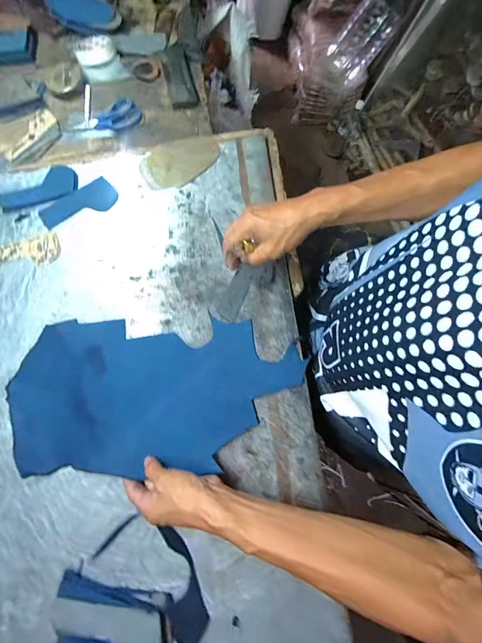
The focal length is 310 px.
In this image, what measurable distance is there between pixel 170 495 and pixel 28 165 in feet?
1.993

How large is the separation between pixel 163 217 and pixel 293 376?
1.106ft

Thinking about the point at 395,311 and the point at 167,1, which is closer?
the point at 395,311

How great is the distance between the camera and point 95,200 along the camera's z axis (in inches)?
20.92

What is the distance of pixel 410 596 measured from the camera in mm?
293

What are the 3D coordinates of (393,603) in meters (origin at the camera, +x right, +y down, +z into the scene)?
(0.130, 0.238, 0.293)

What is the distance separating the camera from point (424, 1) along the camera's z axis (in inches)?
46.22

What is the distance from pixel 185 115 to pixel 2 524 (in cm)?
73.3

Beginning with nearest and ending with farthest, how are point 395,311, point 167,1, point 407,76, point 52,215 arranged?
1. point 395,311
2. point 52,215
3. point 167,1
4. point 407,76

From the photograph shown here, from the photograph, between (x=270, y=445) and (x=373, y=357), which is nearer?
(x=373, y=357)

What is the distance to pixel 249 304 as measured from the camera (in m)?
0.495

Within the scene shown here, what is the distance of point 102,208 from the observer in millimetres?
530

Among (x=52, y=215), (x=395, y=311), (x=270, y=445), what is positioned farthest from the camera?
(x=52, y=215)

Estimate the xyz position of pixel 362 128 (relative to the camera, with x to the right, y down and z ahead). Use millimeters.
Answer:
(619, -987, 1523)

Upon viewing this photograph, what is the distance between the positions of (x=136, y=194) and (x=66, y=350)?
0.936ft

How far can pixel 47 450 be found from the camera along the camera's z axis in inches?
17.09

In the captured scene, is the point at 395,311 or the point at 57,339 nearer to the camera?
the point at 395,311

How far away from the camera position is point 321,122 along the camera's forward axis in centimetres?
155.7

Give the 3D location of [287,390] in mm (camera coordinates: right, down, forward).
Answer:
(67, 97, 470)

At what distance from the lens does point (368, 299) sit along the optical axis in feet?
1.135

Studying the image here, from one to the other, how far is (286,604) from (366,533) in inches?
6.95

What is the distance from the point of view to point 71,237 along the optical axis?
0.525 meters

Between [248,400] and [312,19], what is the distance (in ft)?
6.202
